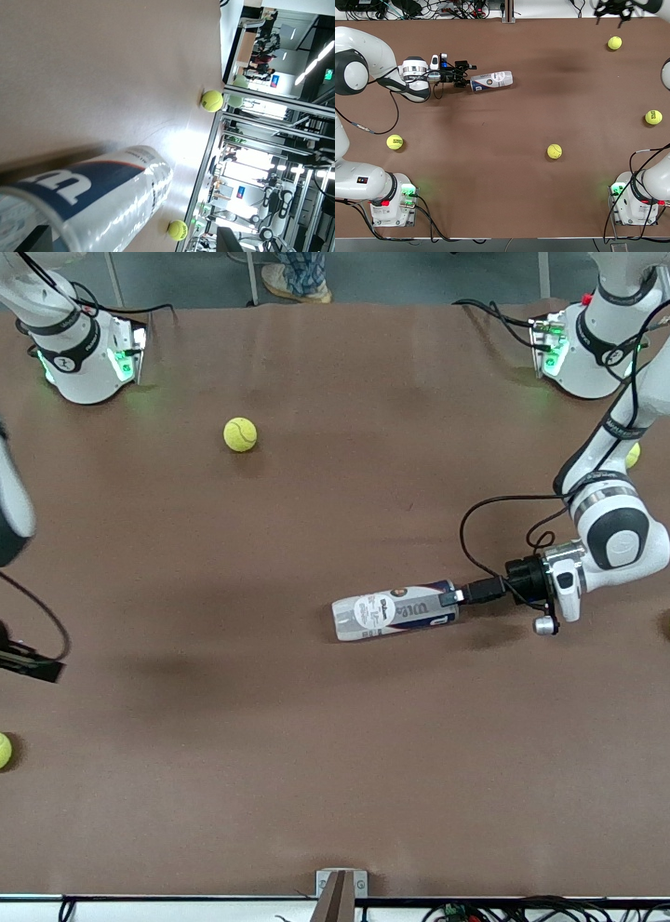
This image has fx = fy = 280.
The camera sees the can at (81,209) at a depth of 153mm.
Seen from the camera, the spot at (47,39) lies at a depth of 169mm.
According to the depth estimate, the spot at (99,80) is 244mm from the camera.
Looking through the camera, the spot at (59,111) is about 200mm away.
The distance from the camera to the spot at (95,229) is 156mm.
